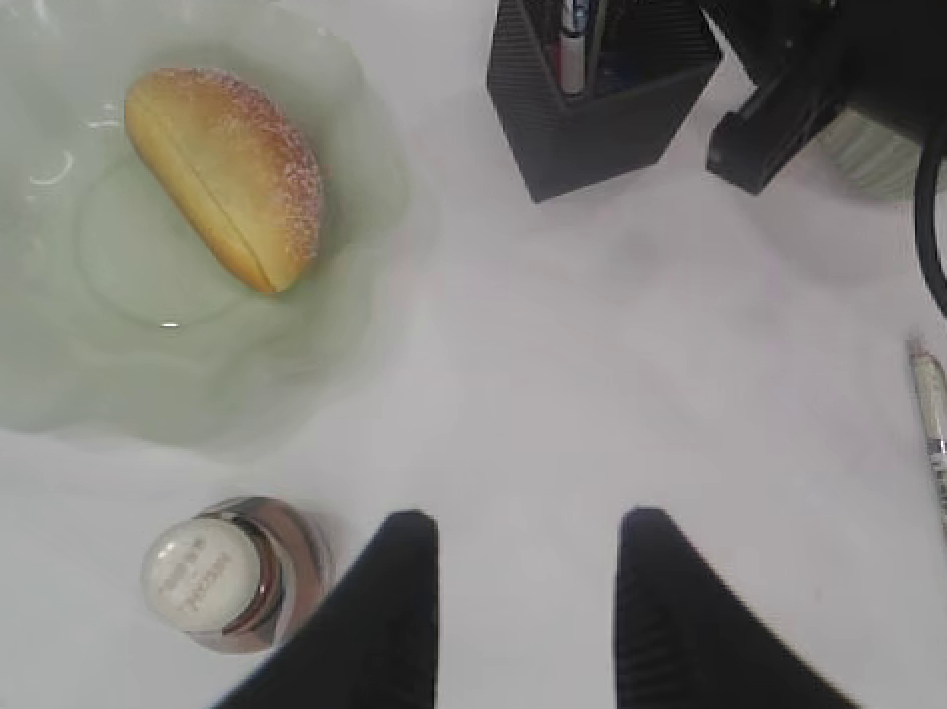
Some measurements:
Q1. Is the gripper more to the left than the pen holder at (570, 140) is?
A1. yep

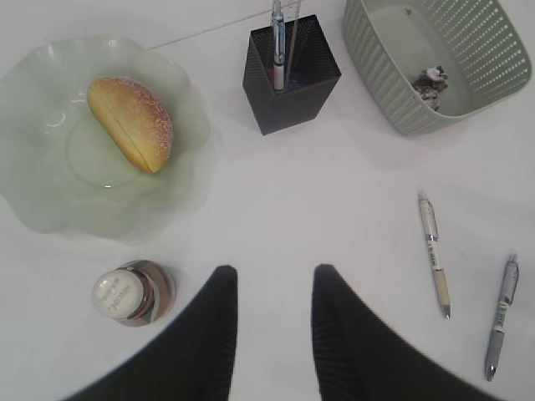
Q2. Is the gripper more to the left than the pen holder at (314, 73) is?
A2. yep

